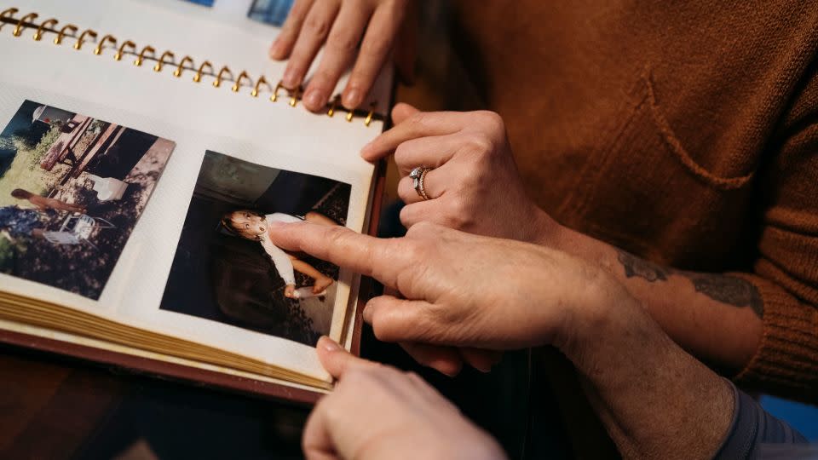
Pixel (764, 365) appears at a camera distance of 38.0 cm.
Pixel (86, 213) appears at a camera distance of 28.8 cm.
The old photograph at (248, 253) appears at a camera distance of 29.5 cm.
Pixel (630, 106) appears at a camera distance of 40.7 cm.
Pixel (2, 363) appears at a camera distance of 26.5 cm.
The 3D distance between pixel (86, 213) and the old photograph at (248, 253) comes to 7.8 cm.
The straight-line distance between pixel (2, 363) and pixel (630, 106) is 38.5 cm.
